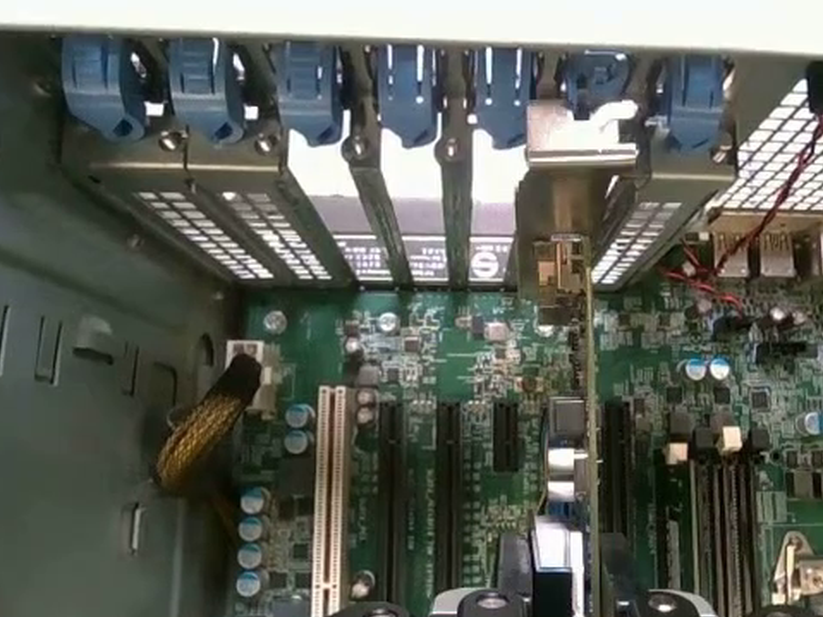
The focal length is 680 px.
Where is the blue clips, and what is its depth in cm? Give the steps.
Pixel: (409, 91)
Edge pixels: (378, 97), (435, 97)
Size in the image = 435 - 378 = 57 px
Actual size ≈ 1.2 cm
Distance = focal length * actual size / size in the image = 680 * 1.2 / 57 = 14.3 cm
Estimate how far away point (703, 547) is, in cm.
24.6
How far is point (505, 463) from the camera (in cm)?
24.4
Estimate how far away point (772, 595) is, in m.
0.24
